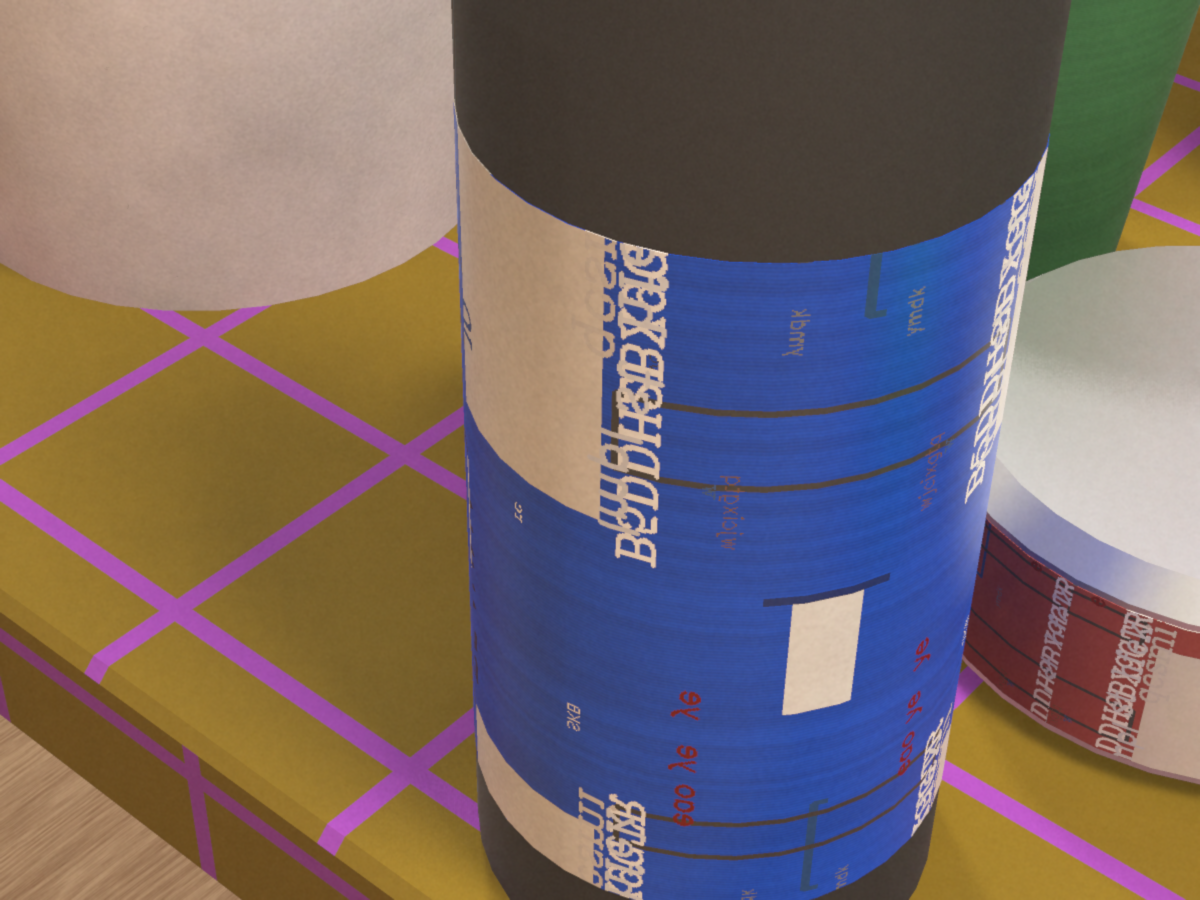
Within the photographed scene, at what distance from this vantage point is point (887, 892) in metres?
0.262

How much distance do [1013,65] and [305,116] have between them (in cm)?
17.3

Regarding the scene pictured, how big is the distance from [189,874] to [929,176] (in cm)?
99.1

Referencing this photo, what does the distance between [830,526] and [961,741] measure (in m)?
0.088

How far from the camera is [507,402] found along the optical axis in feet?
0.717

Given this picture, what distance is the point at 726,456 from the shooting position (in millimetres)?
207

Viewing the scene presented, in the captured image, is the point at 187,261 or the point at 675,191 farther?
the point at 187,261

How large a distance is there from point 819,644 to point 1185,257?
0.413 ft

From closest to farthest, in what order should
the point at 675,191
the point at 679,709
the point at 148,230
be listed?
the point at 675,191 → the point at 679,709 → the point at 148,230

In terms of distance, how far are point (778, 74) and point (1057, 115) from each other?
0.532ft

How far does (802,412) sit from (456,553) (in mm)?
124

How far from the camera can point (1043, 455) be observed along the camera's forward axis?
28.4 centimetres

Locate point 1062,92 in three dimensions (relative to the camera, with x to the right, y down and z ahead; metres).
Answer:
(0.071, -0.055, 0.329)

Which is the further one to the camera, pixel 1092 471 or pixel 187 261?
pixel 187 261

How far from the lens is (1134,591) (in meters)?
0.268

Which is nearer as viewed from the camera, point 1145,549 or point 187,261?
point 1145,549

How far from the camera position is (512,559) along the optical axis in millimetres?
232

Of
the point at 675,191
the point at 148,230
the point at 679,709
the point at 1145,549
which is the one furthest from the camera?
the point at 148,230

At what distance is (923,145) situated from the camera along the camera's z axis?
0.619 feet

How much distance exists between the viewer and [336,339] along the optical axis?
0.361 meters

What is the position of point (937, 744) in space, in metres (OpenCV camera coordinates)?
(0.040, 0.035, 0.254)

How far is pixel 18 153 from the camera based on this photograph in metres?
0.348

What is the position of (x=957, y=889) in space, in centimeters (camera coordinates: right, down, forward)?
(4.5, 5.6, 27.2)
